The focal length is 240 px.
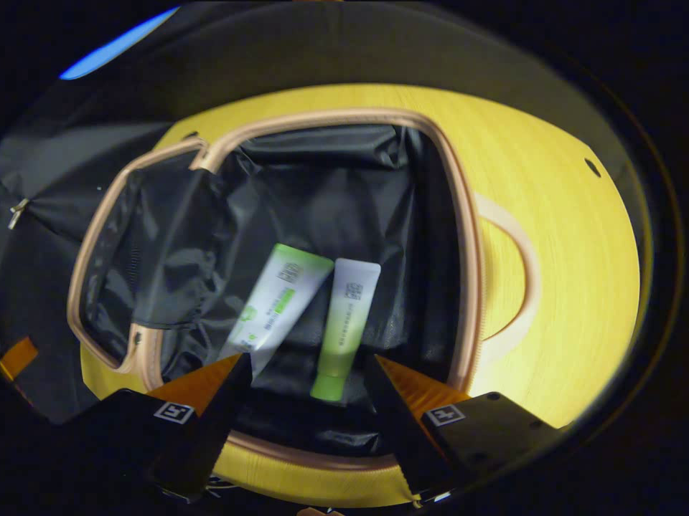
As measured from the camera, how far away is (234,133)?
0.639ft

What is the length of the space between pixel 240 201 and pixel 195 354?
18.8cm

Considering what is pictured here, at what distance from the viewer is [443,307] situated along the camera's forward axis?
132 millimetres

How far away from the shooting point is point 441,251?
0.482 ft

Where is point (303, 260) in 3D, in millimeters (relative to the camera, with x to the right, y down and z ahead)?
(-34, 2, 185)

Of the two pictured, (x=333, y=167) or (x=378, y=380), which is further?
(x=333, y=167)

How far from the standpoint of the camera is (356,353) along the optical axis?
0.511 ft

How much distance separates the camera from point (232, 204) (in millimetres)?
220

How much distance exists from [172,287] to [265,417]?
0.141 meters

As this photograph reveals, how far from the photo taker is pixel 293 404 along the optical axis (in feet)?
0.460

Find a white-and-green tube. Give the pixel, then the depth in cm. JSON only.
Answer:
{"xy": [278, 304], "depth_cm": 16.7}

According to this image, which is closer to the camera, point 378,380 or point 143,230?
point 378,380

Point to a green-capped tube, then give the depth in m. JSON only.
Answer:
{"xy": [347, 322], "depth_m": 0.159}

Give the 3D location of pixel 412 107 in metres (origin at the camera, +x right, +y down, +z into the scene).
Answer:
(0.120, -0.265, 0.274)

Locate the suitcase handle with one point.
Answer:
(533, 277)

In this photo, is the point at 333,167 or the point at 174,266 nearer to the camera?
the point at 174,266

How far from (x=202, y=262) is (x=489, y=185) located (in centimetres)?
32.8

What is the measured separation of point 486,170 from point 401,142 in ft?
0.440

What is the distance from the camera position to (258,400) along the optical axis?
5.42 inches

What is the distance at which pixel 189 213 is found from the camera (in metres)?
0.165
